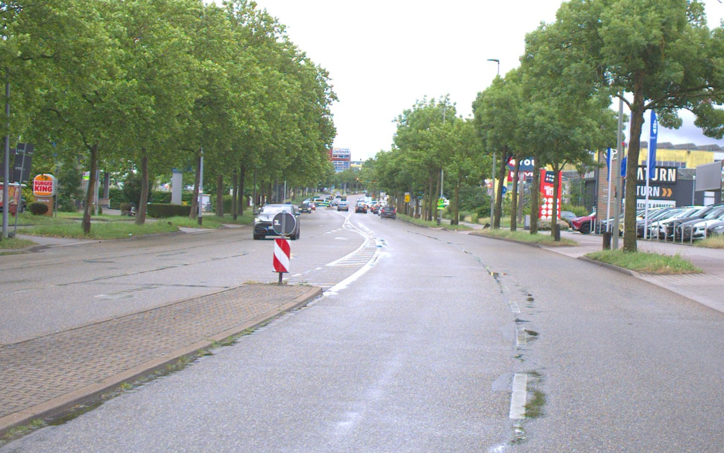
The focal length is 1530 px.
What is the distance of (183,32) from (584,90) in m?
25.3

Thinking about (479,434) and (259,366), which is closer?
(479,434)

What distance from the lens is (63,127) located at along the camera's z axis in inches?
2384

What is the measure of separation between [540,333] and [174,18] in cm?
4549

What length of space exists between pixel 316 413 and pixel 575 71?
30.7m

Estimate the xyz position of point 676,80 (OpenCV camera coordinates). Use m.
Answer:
(8.17, -3.78, 39.62)

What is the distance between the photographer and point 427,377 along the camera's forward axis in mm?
13641

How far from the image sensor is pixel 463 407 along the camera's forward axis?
38.4ft

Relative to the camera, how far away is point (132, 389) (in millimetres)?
12337

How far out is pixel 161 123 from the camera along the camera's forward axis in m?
62.0

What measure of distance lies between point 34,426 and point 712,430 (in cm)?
465

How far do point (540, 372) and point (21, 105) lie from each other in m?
38.6

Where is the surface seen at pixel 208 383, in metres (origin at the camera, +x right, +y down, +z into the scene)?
(-1.28, 1.30, 12.74)

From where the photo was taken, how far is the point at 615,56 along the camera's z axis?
4161 cm

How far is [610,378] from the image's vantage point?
13.7 m

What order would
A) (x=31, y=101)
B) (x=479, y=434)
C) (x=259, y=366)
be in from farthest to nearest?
(x=31, y=101), (x=259, y=366), (x=479, y=434)

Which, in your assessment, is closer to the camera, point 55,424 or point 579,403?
point 55,424

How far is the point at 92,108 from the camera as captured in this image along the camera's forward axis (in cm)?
6042

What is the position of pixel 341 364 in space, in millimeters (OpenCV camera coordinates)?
(-197, 1296, 14462)

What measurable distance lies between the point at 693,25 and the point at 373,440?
3339 centimetres

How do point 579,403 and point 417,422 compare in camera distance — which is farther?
point 579,403

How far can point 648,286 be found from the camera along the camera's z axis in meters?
31.2

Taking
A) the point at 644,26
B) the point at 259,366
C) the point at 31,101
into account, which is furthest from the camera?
the point at 31,101
